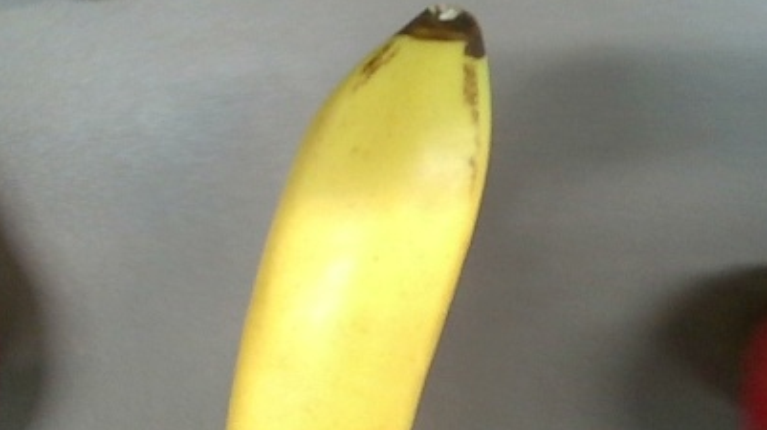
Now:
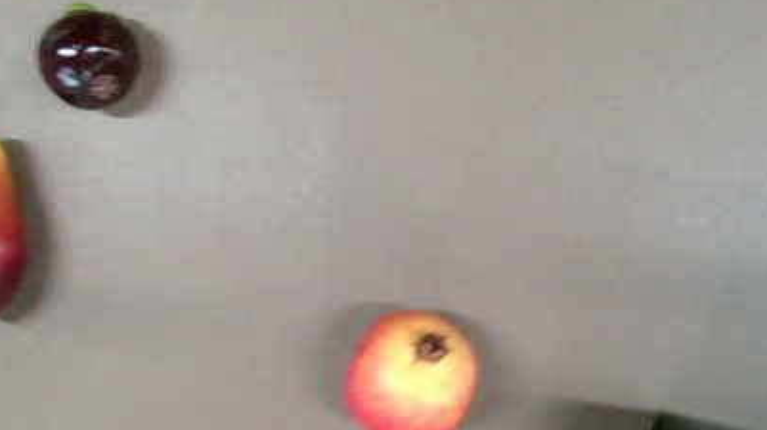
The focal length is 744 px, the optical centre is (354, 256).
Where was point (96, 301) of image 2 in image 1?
[156, 381]
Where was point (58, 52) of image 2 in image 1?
out of view
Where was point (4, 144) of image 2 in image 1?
out of view
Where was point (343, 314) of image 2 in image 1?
[668, 305]
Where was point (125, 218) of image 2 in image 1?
[175, 208]
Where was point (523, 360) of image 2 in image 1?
out of view
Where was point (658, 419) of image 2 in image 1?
out of view
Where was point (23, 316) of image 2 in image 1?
out of view
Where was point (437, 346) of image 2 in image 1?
out of view
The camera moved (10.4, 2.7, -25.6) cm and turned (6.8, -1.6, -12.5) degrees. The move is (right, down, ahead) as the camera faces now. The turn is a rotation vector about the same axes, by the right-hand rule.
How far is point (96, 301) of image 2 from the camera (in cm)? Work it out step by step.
Match in image 1: (156, 381)
Lens distortion: small
With the camera's turn undone = (156, 381) rotated by (-6.8, 1.6, 12.5) degrees = (141, 427)
Disparity in y = 427 − 301 = 126 px
Pixels from centre = 427 − 256 = 171 px
Depth = (focal length × move down − pixels from centre × move ahead) ÷ disparity = (744 × 2.7 − 171 × (-25.6)) ÷ 126 = (2008.8 − (-4377.6)) ÷ 126 = 6386.4 ÷ 126 = 50.7 cm
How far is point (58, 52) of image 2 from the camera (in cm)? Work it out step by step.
Match in image 1: out of view, so can't triangulate
Depth by eye ≈ 44.2 cm
